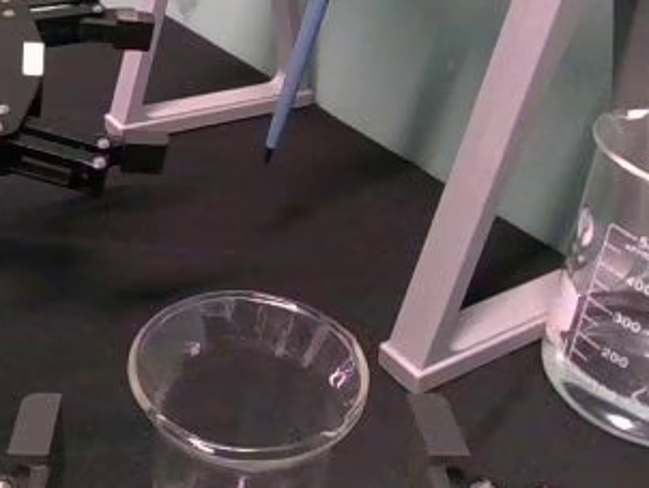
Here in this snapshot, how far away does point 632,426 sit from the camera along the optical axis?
37.3 centimetres

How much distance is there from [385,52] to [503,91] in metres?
0.25

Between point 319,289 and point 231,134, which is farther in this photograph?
point 231,134

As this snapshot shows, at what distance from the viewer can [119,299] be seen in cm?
41.2

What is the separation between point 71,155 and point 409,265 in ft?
0.70

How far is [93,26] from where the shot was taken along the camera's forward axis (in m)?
0.36

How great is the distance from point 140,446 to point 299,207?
0.21 metres

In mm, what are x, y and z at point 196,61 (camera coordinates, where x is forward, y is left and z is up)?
(703, 108, 155)

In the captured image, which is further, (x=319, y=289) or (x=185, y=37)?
(x=185, y=37)

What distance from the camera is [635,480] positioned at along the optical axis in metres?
0.36

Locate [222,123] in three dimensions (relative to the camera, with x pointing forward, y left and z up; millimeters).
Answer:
(602, 74, 87)

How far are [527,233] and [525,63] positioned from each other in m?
0.20

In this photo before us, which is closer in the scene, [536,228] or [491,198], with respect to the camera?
[491,198]

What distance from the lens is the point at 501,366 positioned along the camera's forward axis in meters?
0.41

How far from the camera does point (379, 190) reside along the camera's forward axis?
54.2 cm

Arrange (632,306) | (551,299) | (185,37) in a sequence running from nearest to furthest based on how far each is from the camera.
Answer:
(632,306) → (551,299) → (185,37)

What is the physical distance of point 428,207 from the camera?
0.53 m

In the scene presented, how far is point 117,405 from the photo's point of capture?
351mm

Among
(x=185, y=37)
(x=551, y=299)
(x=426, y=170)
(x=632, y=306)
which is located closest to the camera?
(x=632, y=306)

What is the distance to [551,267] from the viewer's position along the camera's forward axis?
1.591ft

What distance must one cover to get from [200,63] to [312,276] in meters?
0.32

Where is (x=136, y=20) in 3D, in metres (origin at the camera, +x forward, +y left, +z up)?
(0.368, 0.085, 0.101)

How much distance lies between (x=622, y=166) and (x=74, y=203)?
29.7cm
